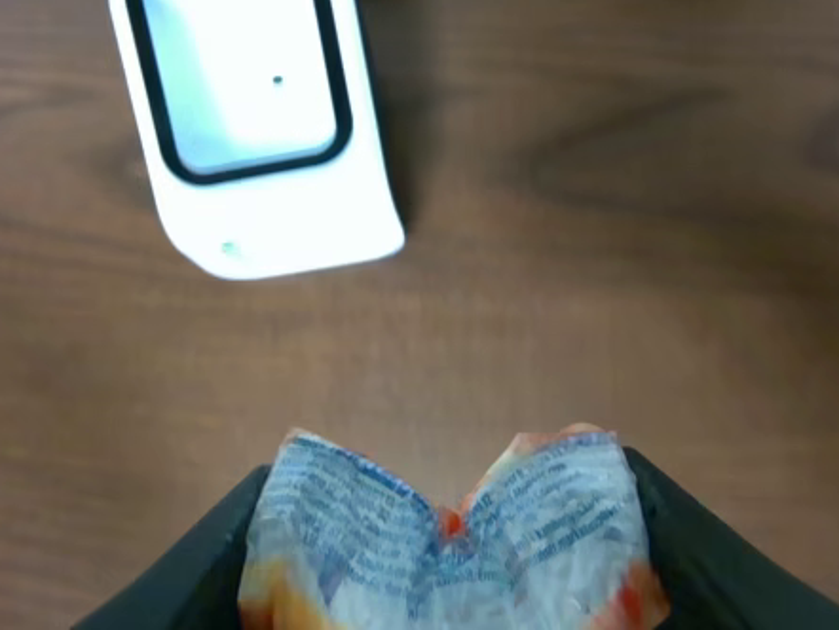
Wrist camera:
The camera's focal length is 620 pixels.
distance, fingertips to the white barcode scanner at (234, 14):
19.0 centimetres
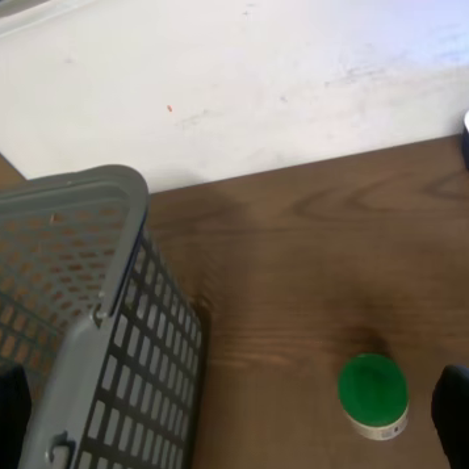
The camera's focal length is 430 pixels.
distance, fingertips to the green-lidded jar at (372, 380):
36.7 centimetres
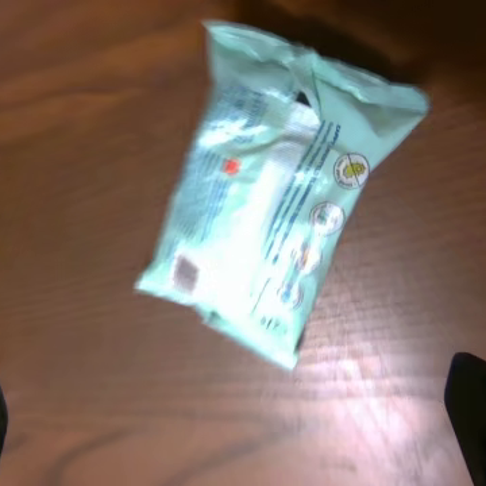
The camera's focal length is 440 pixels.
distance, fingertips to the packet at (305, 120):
10.6 centimetres
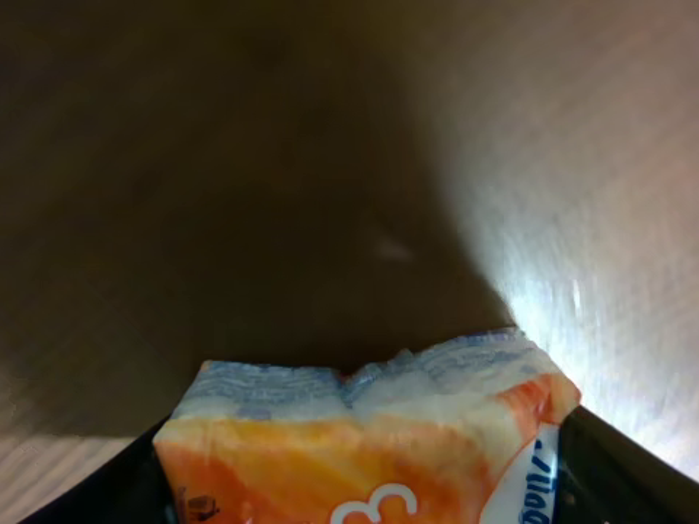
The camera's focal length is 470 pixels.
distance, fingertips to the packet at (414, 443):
2.8 centimetres
